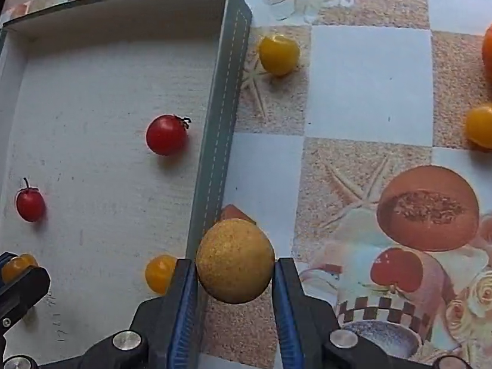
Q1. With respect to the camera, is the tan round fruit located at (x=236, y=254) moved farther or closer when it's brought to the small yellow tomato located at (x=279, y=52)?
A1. farther

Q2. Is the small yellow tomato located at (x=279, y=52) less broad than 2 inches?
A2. yes

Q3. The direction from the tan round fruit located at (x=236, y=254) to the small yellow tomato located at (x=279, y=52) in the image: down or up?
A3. up

